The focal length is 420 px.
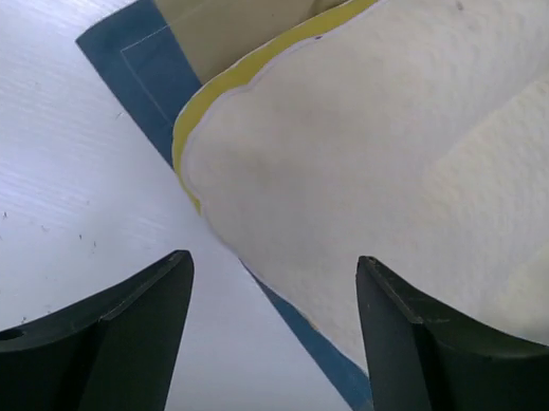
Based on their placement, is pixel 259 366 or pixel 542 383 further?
pixel 259 366

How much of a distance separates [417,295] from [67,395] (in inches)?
3.04

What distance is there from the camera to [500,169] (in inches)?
11.02

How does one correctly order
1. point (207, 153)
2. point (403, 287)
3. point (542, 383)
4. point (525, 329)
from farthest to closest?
point (525, 329), point (207, 153), point (403, 287), point (542, 383)

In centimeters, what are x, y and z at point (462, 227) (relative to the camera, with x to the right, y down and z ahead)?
(13.0, 1.5, 28.1)

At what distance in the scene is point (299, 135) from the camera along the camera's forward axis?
0.23 meters

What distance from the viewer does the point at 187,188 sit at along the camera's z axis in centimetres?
23.1

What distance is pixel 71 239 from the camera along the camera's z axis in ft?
1.03

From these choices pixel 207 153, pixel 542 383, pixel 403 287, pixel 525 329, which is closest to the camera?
pixel 542 383

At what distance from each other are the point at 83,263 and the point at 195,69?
0.559 ft

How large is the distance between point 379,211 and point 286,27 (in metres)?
0.14

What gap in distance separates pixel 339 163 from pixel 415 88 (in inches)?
2.40

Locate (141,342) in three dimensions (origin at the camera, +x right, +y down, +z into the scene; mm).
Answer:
(-32, 33, 101)

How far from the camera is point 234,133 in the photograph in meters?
0.22

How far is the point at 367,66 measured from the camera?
22.9 cm

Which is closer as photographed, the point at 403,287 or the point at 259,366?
the point at 403,287

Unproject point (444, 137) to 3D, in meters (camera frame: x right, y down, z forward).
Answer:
(0.108, -0.043, 0.260)

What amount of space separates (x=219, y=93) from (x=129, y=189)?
12.5 centimetres

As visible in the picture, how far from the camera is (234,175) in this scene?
0.23 m

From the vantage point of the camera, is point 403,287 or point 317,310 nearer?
point 403,287

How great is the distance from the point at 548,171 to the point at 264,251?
0.21m

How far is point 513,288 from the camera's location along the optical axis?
1.054ft

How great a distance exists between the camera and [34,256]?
1.026 ft
